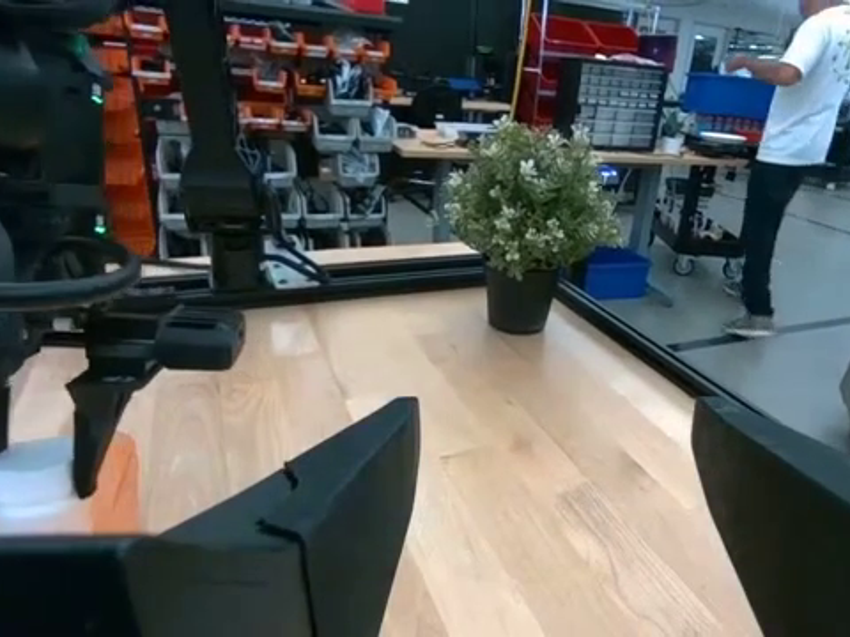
Q: Quick one: lateral offset from the jaws to the white bottle located at (x=38, y=505)? Tell me briefly.
A: Should be 23.8 cm left.
Q: What is the depth gap between the gripper fingertips and the white bottle located at (x=38, y=505), along the approach direction only? Tell me briefly.
A: 13.2 cm ahead.
